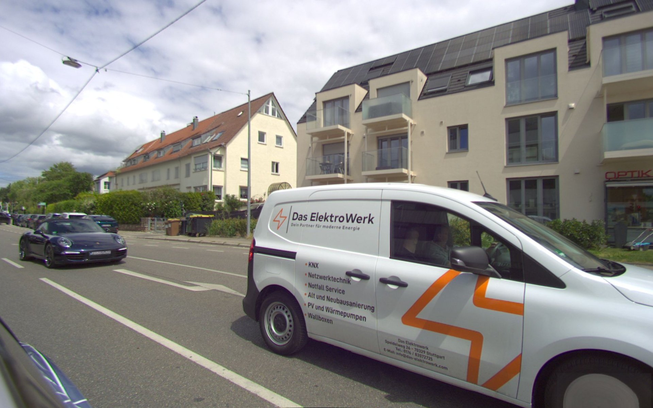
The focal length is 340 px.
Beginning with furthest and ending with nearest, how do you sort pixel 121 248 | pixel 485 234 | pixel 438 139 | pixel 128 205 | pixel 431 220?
pixel 128 205, pixel 438 139, pixel 121 248, pixel 431 220, pixel 485 234

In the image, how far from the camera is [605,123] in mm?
13760

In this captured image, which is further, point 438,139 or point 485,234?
point 438,139

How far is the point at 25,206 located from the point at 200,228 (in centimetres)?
5790

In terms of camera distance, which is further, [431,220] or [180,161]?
[180,161]

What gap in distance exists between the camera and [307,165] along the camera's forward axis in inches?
882

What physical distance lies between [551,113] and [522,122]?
1.16 meters

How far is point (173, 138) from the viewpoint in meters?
49.3

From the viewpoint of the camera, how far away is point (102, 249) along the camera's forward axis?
9.52m

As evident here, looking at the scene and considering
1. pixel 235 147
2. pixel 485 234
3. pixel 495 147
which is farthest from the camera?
pixel 235 147

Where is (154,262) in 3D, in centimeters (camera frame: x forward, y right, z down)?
(1010, -496, 174)

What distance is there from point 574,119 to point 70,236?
1887 centimetres

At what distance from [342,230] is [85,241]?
915cm

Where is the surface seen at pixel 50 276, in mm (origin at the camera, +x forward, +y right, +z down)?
(7816, -6236, 1648)

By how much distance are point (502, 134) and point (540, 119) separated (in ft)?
5.15

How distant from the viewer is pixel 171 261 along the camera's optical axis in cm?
1036

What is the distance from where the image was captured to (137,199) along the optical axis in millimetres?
26944

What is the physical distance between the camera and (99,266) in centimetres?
928

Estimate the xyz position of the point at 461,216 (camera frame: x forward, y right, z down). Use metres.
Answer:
(2.57, 1.06, 0.10)

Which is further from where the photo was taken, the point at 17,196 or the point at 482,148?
the point at 17,196

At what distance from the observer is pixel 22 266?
30.5 ft

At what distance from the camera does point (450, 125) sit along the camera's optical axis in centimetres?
1735

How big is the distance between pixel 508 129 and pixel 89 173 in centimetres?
5903
